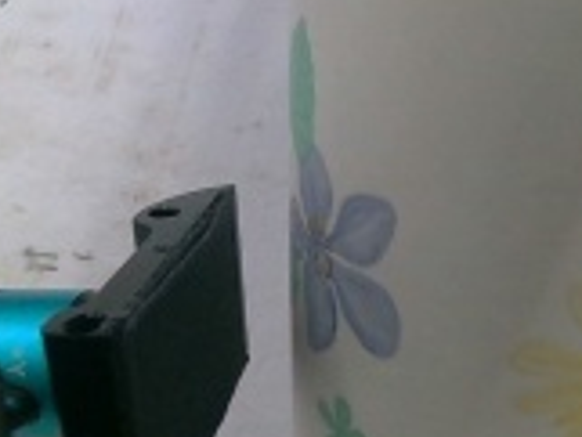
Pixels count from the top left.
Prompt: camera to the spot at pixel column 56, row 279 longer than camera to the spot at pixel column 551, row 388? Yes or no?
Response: yes

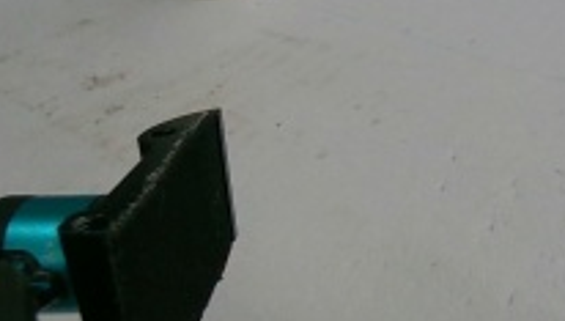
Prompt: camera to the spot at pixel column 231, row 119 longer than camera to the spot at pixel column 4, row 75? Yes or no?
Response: no

